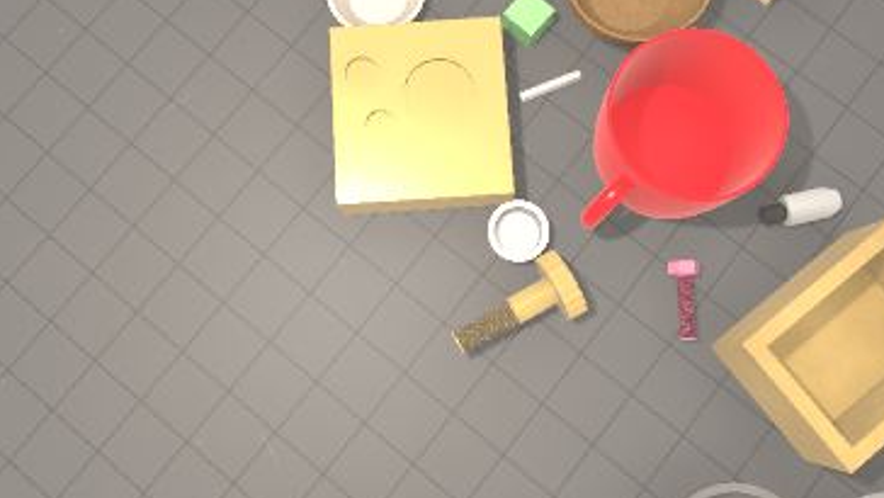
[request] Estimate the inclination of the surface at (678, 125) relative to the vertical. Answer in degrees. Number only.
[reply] 90
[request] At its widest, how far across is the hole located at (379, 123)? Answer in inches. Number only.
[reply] 0.6
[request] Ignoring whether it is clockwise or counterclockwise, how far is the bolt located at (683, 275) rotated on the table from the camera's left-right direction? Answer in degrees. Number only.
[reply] 89
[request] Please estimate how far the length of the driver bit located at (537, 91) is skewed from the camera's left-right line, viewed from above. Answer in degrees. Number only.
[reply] 22
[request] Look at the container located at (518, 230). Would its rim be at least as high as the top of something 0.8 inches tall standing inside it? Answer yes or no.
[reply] no
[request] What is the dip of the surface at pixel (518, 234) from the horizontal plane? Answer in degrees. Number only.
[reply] 0
